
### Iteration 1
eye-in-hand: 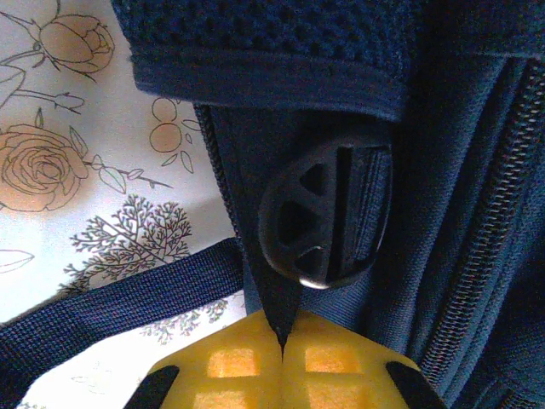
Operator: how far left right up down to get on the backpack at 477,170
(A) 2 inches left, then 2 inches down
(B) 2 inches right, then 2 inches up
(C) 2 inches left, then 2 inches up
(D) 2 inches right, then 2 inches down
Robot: (B)
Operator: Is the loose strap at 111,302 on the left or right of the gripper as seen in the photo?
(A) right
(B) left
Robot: (B)

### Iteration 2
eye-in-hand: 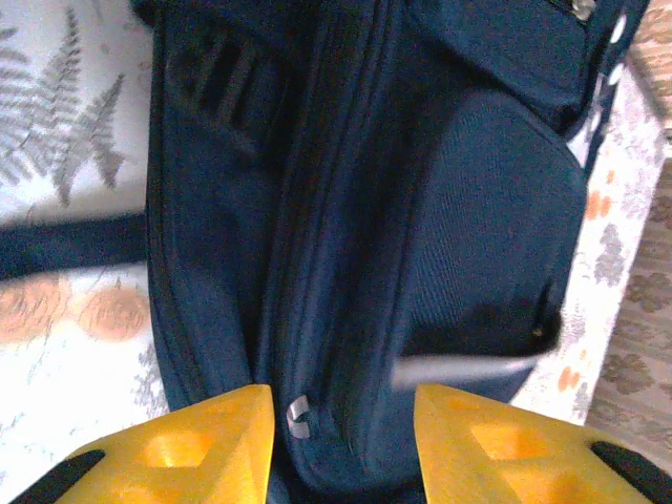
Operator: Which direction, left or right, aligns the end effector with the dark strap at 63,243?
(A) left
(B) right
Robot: (A)
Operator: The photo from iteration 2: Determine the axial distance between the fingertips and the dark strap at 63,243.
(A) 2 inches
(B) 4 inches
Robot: (B)

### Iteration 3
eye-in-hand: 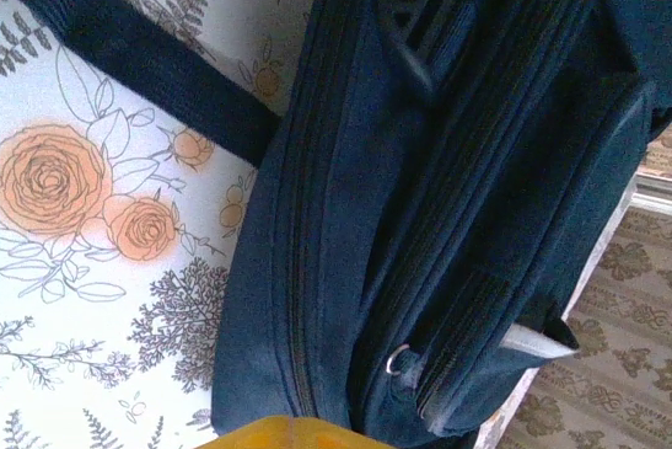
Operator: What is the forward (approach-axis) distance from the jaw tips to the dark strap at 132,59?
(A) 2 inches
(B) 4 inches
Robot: (B)
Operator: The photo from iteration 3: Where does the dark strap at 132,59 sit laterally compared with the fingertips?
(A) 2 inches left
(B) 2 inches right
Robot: (A)
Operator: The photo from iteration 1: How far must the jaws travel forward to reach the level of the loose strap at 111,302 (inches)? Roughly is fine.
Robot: 1 inch
